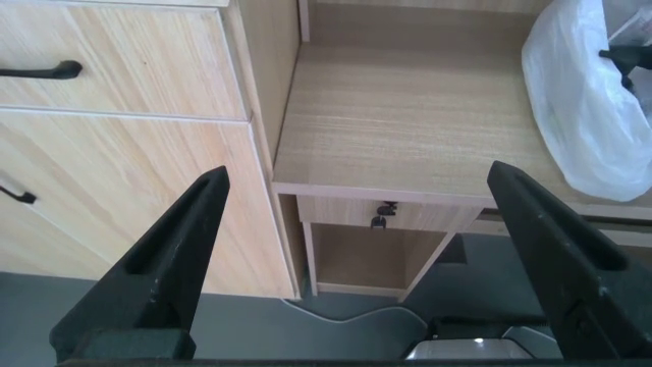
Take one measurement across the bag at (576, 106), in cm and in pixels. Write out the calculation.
True size ≈ 12.0 cm
Edge pixels: (535, 123), (623, 87)
Apparent size = √((623 − 535)² + (123 − 87)²) = 95 px
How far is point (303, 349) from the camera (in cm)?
93.8
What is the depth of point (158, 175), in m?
0.46
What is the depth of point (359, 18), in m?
0.65
